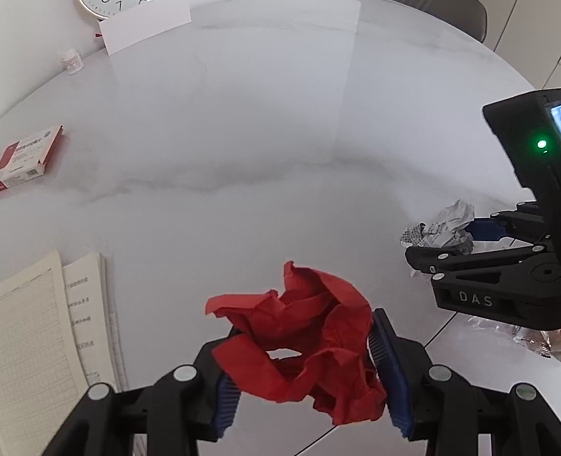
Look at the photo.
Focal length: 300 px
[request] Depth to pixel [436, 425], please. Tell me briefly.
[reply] It's 5.6cm away.
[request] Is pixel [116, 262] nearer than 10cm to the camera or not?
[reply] No.
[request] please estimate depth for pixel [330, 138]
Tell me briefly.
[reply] Approximately 32.0cm.
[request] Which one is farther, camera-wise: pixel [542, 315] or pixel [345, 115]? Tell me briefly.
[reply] That's pixel [345, 115].
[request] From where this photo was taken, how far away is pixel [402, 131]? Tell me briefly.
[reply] It's 33.0cm away.
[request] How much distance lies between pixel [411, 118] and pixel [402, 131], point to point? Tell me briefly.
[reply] About 3.6cm, straight-line.
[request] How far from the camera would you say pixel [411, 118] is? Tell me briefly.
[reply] It's roughly 34.5cm from the lens.
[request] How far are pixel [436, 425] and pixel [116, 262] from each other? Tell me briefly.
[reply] Just about 27.1cm.
